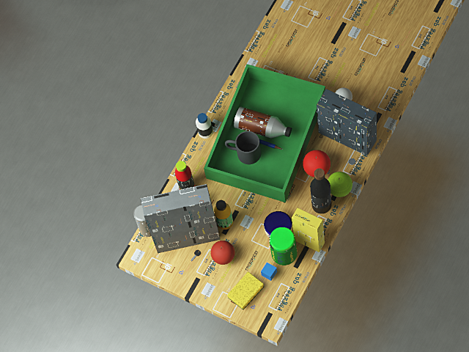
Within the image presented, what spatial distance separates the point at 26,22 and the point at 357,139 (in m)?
1.939

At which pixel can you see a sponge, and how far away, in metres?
[245, 290], 4.186 metres

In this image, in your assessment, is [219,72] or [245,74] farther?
[219,72]

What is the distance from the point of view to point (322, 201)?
420.8 centimetres

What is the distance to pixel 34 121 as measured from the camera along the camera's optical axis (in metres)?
5.524

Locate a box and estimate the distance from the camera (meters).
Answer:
(308,229), 4.122 meters

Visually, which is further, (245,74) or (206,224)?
(245,74)

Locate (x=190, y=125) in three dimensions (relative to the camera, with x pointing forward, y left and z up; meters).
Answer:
(5.457, 0.168, 0.193)

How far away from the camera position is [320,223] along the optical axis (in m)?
4.088

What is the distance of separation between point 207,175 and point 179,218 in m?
0.302

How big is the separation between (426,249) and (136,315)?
108.1 centimetres

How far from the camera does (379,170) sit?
531.0 cm

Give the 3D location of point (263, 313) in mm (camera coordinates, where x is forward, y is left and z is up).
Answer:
(4177, -85, -405)

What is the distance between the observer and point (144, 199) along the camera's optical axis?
404.3cm

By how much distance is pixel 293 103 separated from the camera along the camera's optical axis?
14.618 feet

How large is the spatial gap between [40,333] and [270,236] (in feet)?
4.455

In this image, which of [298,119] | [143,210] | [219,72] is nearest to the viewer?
[143,210]

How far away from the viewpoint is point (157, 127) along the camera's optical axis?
5.466 meters

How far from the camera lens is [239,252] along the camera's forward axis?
4.264 meters
